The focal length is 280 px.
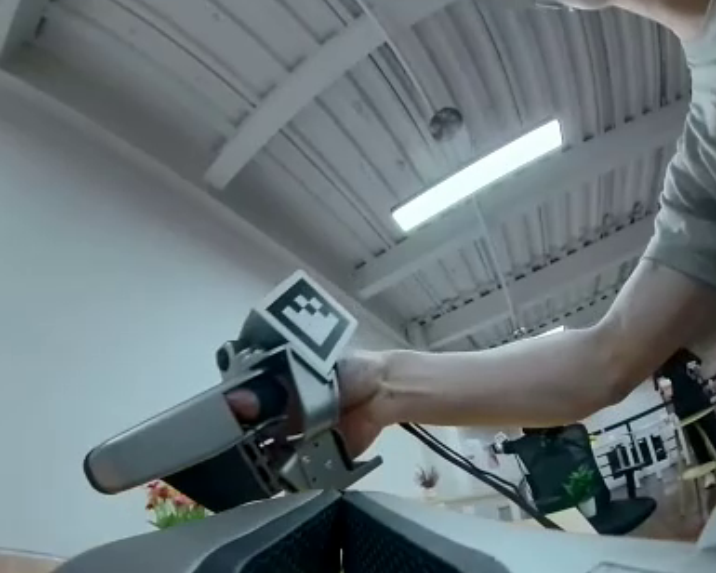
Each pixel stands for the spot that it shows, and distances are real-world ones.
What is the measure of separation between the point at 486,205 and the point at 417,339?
6.083 feet

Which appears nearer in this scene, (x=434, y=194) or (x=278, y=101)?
(x=278, y=101)

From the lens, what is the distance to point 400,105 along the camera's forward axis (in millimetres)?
1765

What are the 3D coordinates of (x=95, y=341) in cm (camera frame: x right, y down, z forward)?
(-102.3, 17.2, 81.8)

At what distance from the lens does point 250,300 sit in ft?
5.493

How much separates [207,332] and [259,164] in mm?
1263

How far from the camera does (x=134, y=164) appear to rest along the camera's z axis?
1328mm

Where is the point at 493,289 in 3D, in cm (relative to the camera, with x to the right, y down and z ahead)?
(171.7, -0.2, 345.3)

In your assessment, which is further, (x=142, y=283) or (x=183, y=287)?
(x=183, y=287)

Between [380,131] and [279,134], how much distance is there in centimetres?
67.2

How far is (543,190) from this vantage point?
2102mm

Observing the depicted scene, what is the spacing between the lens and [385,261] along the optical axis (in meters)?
2.708

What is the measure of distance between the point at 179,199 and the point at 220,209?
27.1cm

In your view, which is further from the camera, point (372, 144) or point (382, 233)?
point (382, 233)

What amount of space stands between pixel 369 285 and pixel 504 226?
4.843 feet

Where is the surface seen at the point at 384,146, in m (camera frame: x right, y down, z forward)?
(0.195, -1.010, 1.983)

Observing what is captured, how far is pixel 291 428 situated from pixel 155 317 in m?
1.289

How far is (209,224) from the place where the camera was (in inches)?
65.17

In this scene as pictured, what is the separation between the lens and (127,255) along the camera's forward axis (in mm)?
1094

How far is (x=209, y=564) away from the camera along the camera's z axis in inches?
1.46

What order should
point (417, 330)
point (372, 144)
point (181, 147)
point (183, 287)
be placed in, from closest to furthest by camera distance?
point (183, 287), point (181, 147), point (372, 144), point (417, 330)

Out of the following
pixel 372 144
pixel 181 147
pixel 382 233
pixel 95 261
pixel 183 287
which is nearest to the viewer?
pixel 95 261

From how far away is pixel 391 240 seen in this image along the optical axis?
8.847ft
